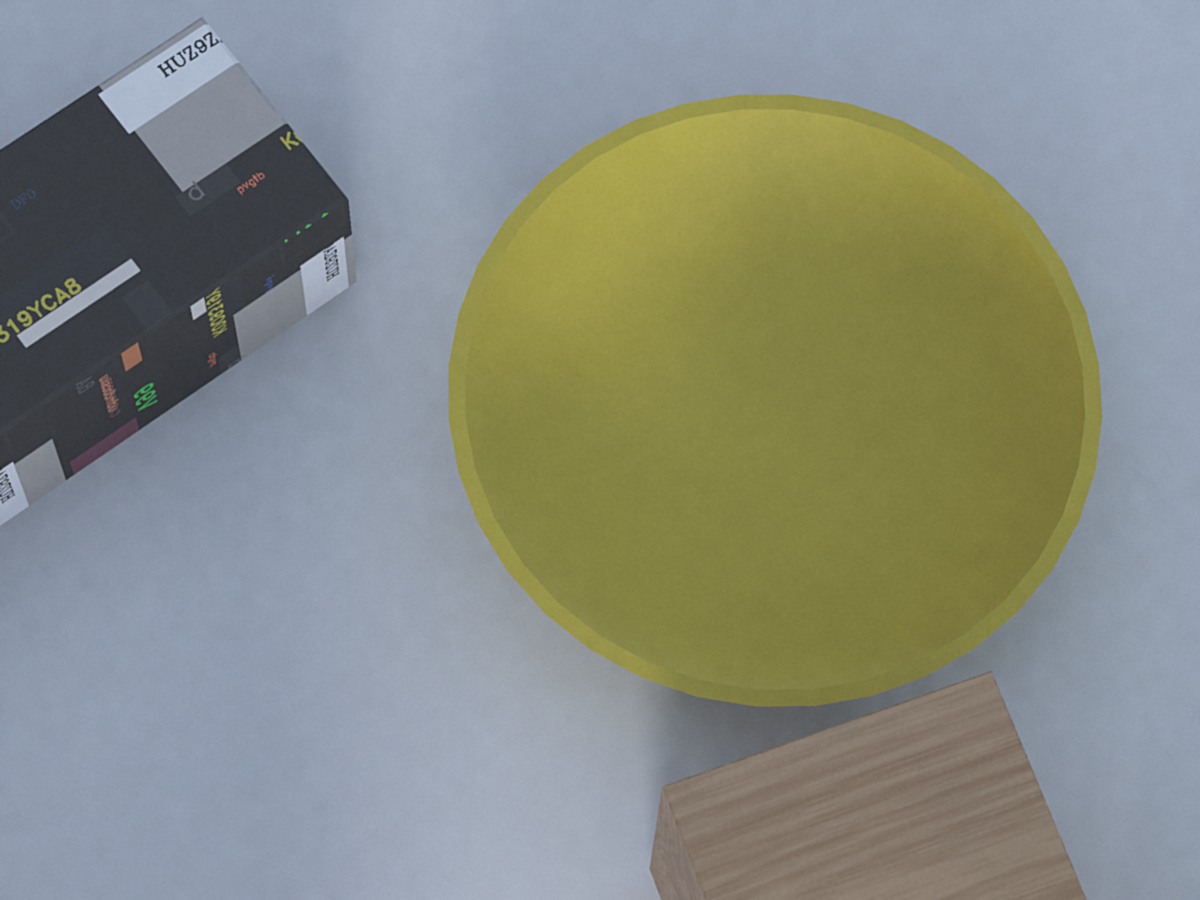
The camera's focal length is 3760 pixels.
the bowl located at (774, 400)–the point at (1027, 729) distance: 7.4cm
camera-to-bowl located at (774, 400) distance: 67.7cm
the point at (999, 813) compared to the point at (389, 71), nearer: the point at (999, 813)
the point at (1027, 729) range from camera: 66.2cm
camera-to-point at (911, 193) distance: 67.8cm
